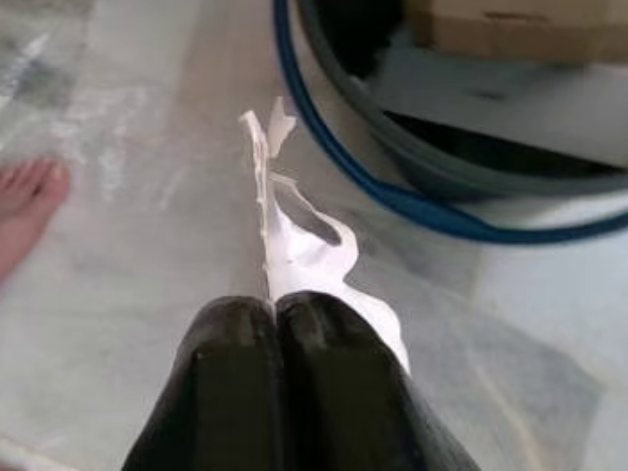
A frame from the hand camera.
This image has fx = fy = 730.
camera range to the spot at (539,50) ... 19.4 in.
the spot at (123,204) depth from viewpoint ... 27.6 in.
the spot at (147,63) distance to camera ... 28.5 in.
